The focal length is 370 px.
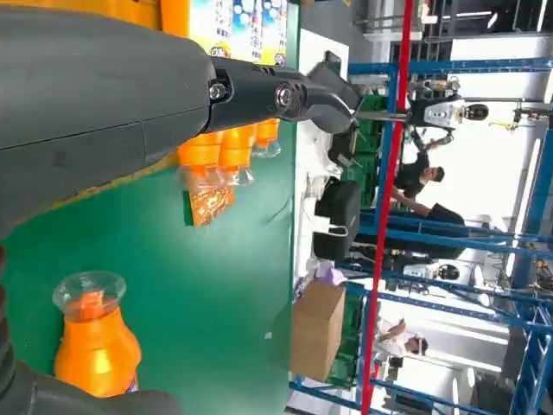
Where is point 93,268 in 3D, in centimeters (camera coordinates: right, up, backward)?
(-19.6, -6.5, -38.5)

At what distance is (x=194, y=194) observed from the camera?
0.527 m

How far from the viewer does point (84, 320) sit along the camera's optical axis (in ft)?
1.073

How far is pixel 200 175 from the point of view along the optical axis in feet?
1.640

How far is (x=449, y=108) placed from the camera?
10.268ft

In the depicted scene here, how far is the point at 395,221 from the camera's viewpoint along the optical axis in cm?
258.5

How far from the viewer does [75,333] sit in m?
0.326

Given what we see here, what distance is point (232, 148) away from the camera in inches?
19.83

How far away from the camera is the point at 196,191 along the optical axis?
0.524 metres

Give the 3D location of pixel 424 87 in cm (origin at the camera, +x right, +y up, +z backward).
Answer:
(131.9, 107.0, -336.6)

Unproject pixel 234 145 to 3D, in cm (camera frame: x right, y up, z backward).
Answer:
(-5.8, 8.4, -50.4)

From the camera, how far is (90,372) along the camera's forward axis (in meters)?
0.330
